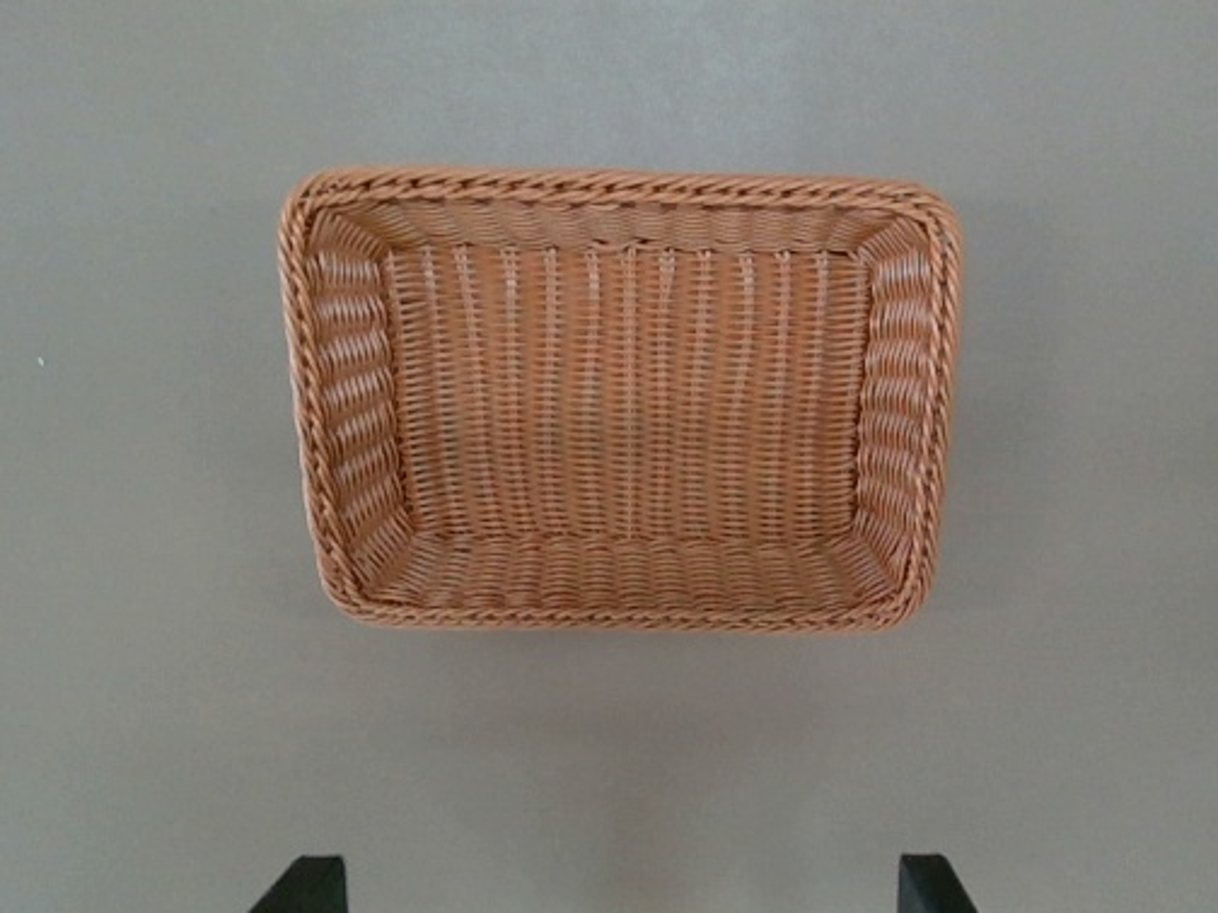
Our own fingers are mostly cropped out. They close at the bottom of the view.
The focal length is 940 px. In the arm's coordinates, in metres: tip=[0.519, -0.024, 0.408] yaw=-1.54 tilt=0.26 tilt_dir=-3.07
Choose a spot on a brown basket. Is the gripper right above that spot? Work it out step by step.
Brown basket: pixel (605, 397)
Spot straight below the gripper: (657, 395)
Offset right in the image ~ -0.031 m
Offset up in the image ~ -0.001 m
Image right, in the arm's axes = (cos(yaw), sin(yaw)) = (cos(-1.54), sin(-1.54)) = (0.031, -1.000)
Image up, in the arm's axes = (-sin(yaw), cos(yaw)) = (1.000, 0.031)
Move = offset right * image right + offset up * image up = -0.031 * (0.031, -1.000) + (-0.001) * (1.000, 0.031) = (-0.002, 0.031) m
Goal = tip + move = (0.519, -0.024) + (-0.002, 0.031) = (0.517, 0.007) m
Length of the move = sqrt((-0.002)**2 + 0.031**2) = 0.031 m
Lined up (within 0.02 m)? 0.031 >= 0.02, so no
